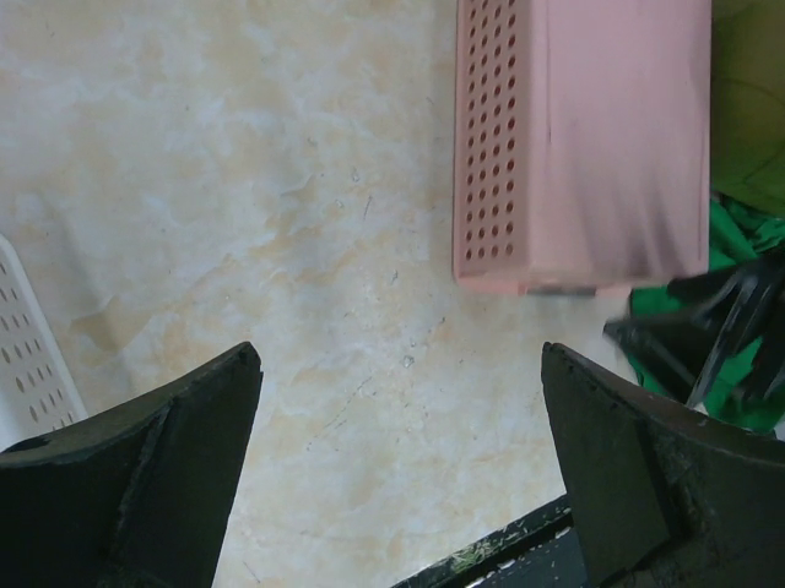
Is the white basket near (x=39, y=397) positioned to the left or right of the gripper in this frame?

Left.

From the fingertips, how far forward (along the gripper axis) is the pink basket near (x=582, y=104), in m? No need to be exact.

Around 0.24 m.

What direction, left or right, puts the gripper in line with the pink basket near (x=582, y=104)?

Right.

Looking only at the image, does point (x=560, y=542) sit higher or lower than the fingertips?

Lower.

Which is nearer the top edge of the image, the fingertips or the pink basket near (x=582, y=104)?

The pink basket near (x=582, y=104).

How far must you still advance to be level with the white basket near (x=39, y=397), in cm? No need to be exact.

Around 3 cm.

